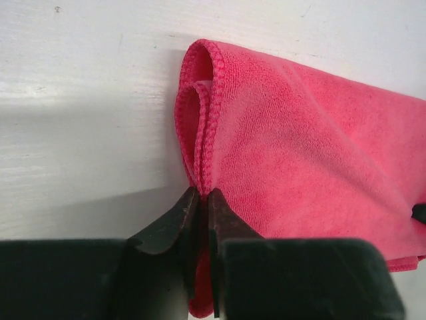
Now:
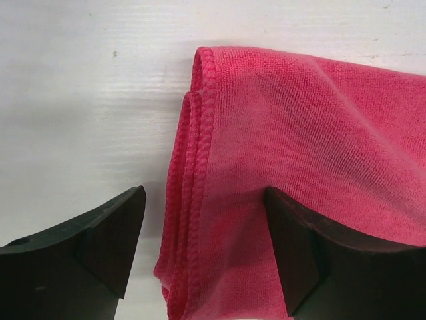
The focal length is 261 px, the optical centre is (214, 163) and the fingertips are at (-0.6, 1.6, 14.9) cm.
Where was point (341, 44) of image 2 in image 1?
[275, 39]
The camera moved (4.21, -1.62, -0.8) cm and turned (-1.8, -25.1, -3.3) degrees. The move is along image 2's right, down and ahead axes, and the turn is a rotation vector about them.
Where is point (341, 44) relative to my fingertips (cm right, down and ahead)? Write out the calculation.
In image 1: (275, 39)
Lens distortion: small
Without the rotation = (275, 39) rotated by (1.8, 25.1, 3.3) degrees = (433, 4)
Parallax in x = 433 - 341 = 92 px
Pixels from centre = 433 - 214 = 219 px
Depth = (focal length * move right - pixels from centre * move ahead) / parallax = (261 * 4.21 - 219 * (-0.8)) / 92 = (1098.81 - (-175.2)) / 92 = 1274.01 / 92 = 13.8 cm
Right of the camera = (x - centre x) * depth / focal length = (341 - 214) * 13.8 / 261 = 6.7 cm
Down from the camera = (y - centre y) * depth / focal length = (44 - 163) * 13.8 / 261 = -6.3 cm
Offset = (right, down, depth) - fingertips = (6.7, -6.3, 13.8) - (-0.6, 1.6, 14.9) = (7.3, -7.9, -1.1) cm
Is that point where the fingertips would close? no
